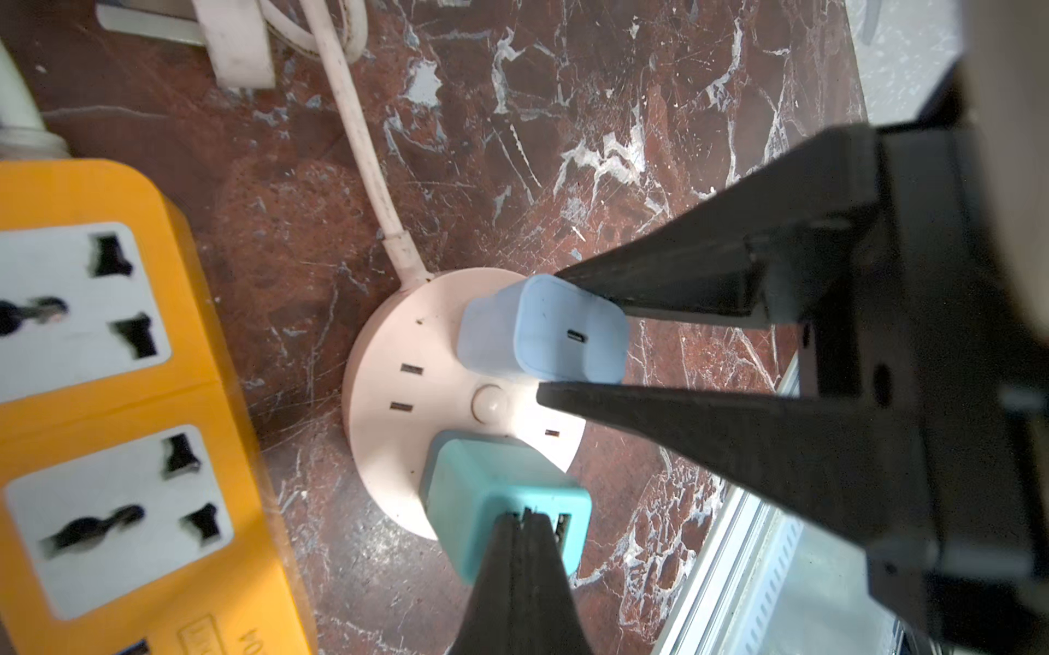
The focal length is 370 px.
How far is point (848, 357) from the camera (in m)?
0.10
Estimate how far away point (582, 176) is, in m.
0.21
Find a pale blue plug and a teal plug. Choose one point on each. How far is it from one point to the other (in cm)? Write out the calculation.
Pale blue plug: at (544, 331), depth ≈ 10.1 cm
Teal plug: at (486, 478), depth ≈ 9.9 cm
Gap in the image plane ≈ 4.0 cm
Depth gap = 10.1 − 9.9 = 0.2 cm
Distance = √(gap in the image plane² + depth gap²) = √(4.0² + 0.2²) = 4.0 cm
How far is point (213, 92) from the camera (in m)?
0.12
